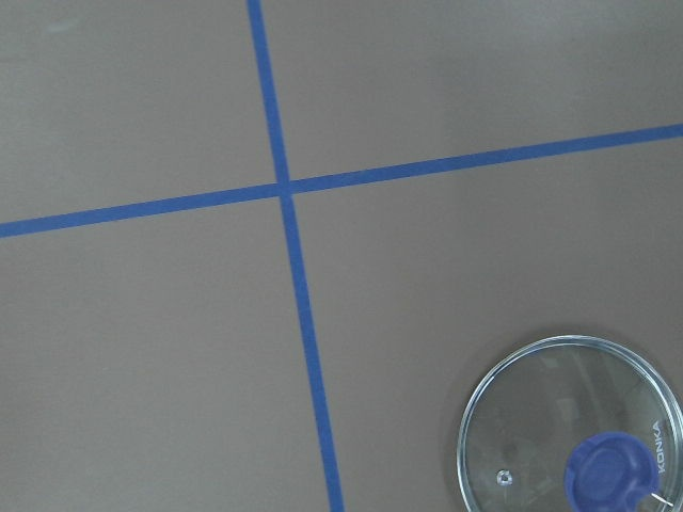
<question>In this picture, how far from the camera is the spot at pixel x=338, y=33?
(a) 15.0in (b) 9.6in</question>
<answer>(a) 15.0in</answer>
<question>Compute the depth of the spot at pixel x=8, y=106 in camera coordinates.
(a) 14.4in (b) 8.2in</question>
<answer>(a) 14.4in</answer>
<question>Camera distance of the spot at pixel x=615, y=321?
(a) 8.3in (b) 15.0in</question>
<answer>(b) 15.0in</answer>
<question>Next, the distance between the spot at pixel x=520, y=275 and the spot at pixel x=8, y=106.
(a) 22.8in (b) 16.0in</question>
<answer>(b) 16.0in</answer>
<question>I'd like the distance from the camera to the spot at pixel x=295, y=19.
(a) 14.9in (b) 55.5in (c) 107.1in (d) 28.8in</question>
<answer>(a) 14.9in</answer>
<question>What's the range from the camera to the spot at pixel x=275, y=409?
(a) 10.1in (b) 14.5in (c) 7.0in</question>
<answer>(b) 14.5in</answer>
<question>How far off is the spot at pixel x=520, y=275 from whoever took this picture?
(a) 26.9in (b) 48.5in (c) 8.3in (d) 15.0in</question>
<answer>(d) 15.0in</answer>
